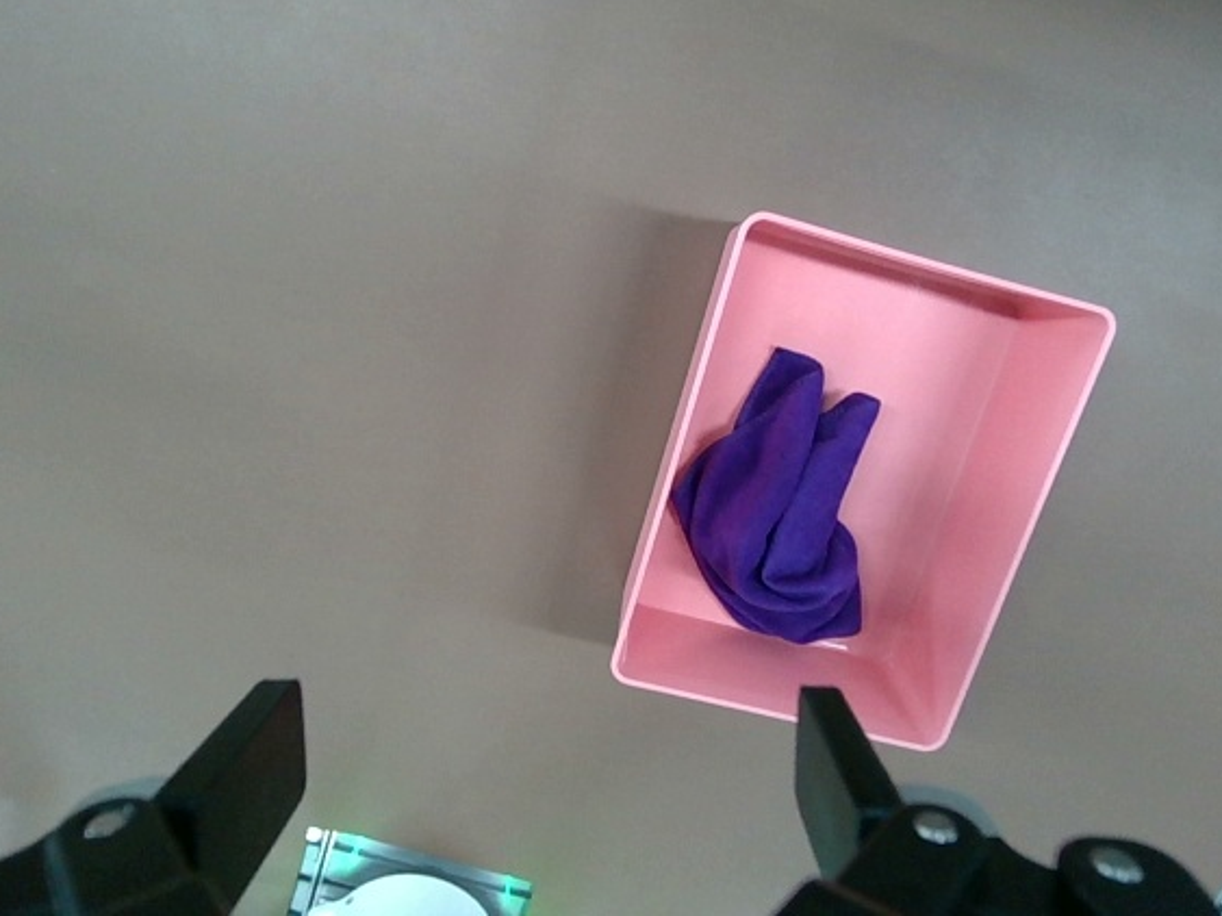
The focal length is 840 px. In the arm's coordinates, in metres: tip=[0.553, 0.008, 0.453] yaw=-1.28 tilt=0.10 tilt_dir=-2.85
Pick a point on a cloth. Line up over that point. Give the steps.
Cloth: pixel (756, 502)
Going straight down, the gripper lands at: (593, 346)
Offset right in the picture ~ 0.112 m
Offset up in the picture ~ -0.104 m
Picture right, in the arm's axes = (cos(yaw), sin(yaw)) = (cos(-1.28), sin(-1.28)) = (0.287, -0.958)
Picture up, in the arm's axes = (-sin(yaw), cos(yaw)) = (0.958, 0.287)
Move = offset right * picture right + offset up * picture up = 0.112 * (0.287, -0.958) + (-0.104) * (0.958, 0.287) = (-0.067, -0.137) m
Goal = tip + move = (0.553, 0.008) + (-0.067, -0.137) = (0.486, -0.129) m
Length of the move = sqrt((-0.067)**2 + (-0.137)**2) = 0.153 m
Already lined up (within 0.02 m)? 0.153 >= 0.02, so no
